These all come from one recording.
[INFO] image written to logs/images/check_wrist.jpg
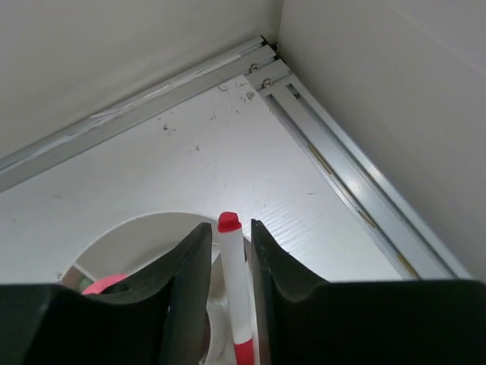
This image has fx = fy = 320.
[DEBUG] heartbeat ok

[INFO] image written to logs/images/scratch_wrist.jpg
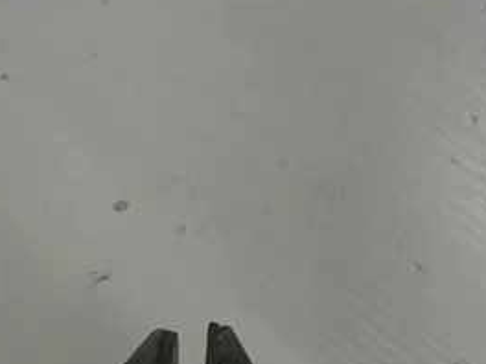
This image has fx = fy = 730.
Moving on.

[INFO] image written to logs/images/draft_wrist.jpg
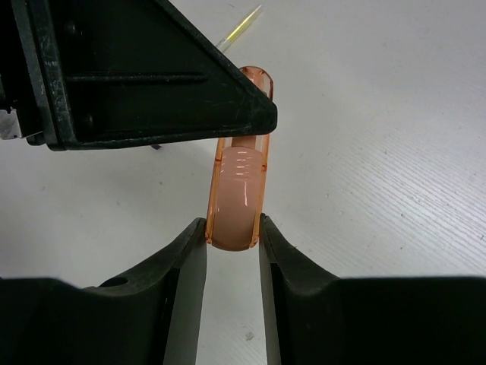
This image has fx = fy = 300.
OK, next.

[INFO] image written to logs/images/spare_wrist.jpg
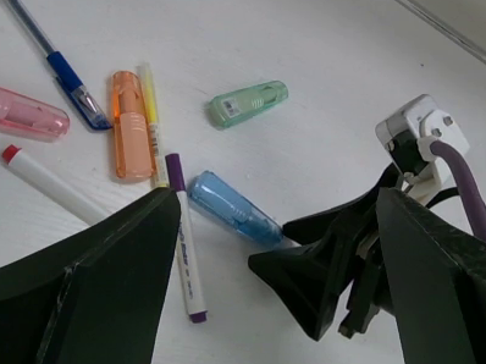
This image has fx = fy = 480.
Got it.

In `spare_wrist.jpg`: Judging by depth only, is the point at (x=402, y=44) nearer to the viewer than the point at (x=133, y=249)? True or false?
false

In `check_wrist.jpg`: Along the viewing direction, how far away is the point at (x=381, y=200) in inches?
12.7 inches

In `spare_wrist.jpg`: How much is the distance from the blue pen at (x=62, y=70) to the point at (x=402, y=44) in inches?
16.4 inches

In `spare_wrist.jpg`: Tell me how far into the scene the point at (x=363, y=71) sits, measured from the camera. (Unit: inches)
20.5 inches

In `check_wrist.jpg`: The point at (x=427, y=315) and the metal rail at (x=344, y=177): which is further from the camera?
the metal rail at (x=344, y=177)

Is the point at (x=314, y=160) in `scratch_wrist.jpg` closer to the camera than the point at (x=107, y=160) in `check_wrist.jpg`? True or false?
true

